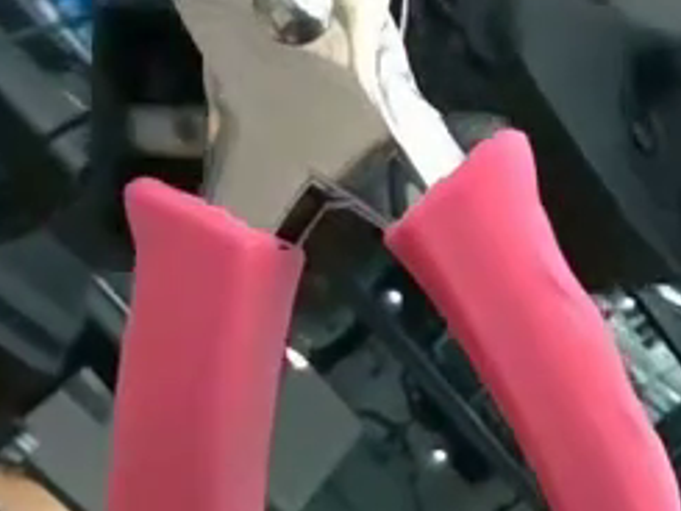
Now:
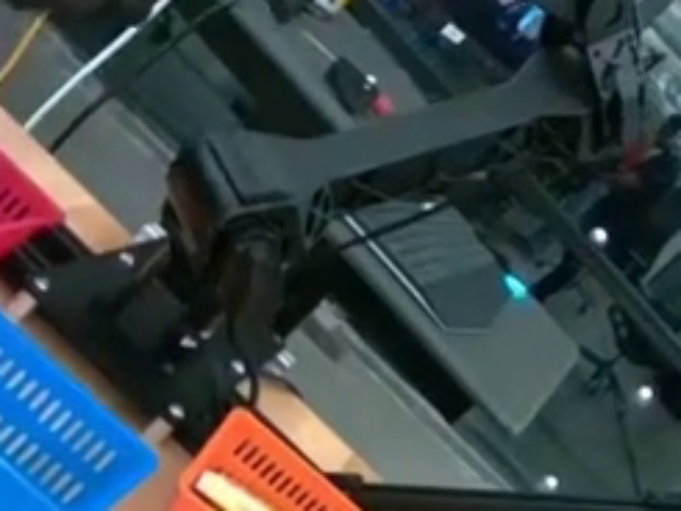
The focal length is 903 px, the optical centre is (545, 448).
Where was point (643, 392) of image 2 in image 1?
[436, 456]
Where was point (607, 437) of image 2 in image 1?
[399, 501]
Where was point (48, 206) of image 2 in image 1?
out of view
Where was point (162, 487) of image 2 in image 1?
out of view
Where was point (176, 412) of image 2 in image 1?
out of view
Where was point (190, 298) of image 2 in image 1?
out of view
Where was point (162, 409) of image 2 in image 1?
out of view
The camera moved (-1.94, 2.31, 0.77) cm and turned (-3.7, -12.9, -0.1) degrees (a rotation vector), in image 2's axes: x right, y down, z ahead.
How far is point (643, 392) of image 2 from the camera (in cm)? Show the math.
In image 1: (436, 456)
Lens distortion: small
Without the rotation = (436, 456) rotated by (3.7, 12.9, 0.1) degrees = (640, 397)
Parallax in y = 397 − 392 = 5 px, too small to triangulate
Estimated depth ≈ 380.1 cm
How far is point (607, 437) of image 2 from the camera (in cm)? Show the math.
In image 1: (399, 501)
Lens distortion: small
Without the rotation = (399, 501) rotated by (3.7, 12.9, 0.1) degrees = (604, 442)
Parallax in y = 442 − 437 = 5 px, too small to triangulate
Estimated depth ≈ 388.4 cm
